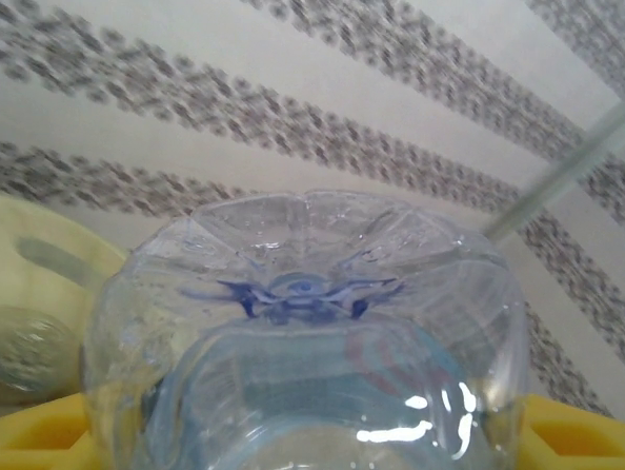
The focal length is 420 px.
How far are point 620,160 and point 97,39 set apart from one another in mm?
766

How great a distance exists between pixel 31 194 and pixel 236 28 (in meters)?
0.27

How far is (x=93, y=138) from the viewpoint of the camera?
401mm

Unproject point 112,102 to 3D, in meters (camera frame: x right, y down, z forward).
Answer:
(-0.185, -0.121, 0.382)

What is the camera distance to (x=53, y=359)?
0.32 metres

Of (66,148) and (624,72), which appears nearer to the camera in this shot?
(66,148)

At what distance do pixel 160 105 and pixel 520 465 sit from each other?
415mm

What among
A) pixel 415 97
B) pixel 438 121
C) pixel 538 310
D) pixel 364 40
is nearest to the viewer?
pixel 364 40

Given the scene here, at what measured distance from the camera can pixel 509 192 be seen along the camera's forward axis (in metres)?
0.76

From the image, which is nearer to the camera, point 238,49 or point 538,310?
point 238,49

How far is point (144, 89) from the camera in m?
0.38

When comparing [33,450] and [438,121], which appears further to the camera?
[438,121]

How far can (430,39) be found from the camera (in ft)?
1.49

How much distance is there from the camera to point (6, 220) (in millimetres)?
275

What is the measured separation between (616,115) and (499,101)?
10.40 inches

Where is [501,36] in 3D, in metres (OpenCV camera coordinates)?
(0.220, -0.230, 0.483)

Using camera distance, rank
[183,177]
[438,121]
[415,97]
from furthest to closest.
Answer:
[438,121]
[415,97]
[183,177]

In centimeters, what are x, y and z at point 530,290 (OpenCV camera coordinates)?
(41.2, 10.4, 77.4)

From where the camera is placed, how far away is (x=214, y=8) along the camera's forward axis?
35.3 cm

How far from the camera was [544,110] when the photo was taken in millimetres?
615

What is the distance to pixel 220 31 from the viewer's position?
36.8 centimetres

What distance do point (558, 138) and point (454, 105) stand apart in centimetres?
26.2

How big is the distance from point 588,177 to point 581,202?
0.04 metres
